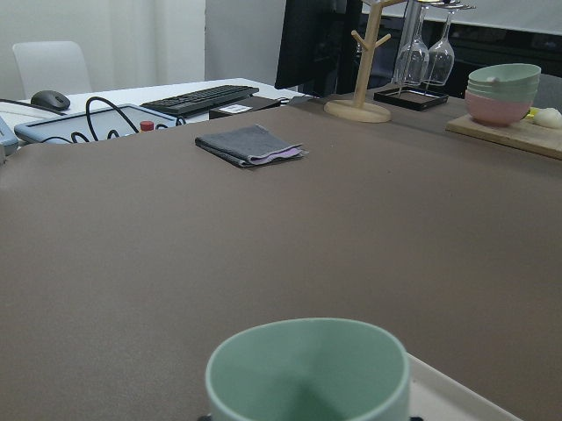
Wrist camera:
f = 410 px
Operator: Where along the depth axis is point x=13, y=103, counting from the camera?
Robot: 1031 millimeters
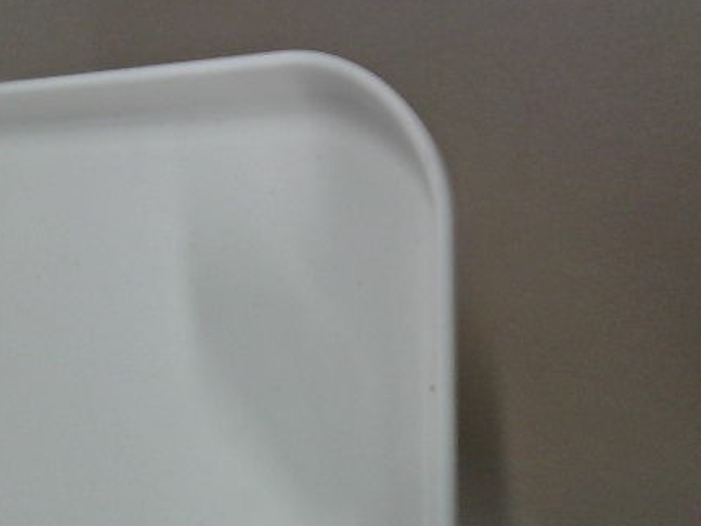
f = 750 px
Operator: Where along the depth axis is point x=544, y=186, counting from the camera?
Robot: 266 millimeters
